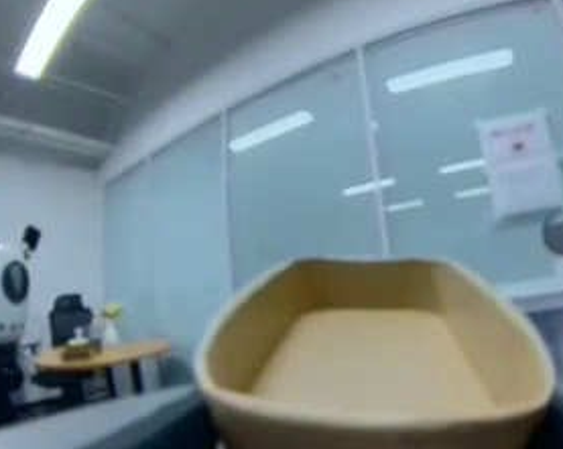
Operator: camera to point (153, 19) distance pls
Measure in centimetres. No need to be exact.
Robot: 255
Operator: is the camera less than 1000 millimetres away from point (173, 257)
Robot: no
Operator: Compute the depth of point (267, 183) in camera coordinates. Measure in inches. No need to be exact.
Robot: 73
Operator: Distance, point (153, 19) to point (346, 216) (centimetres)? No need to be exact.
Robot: 259
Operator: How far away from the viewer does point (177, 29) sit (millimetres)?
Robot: 2695
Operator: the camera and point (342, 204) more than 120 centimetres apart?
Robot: yes
